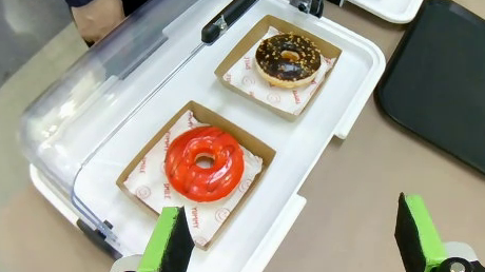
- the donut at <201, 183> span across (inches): 3.5
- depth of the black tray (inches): 23.0
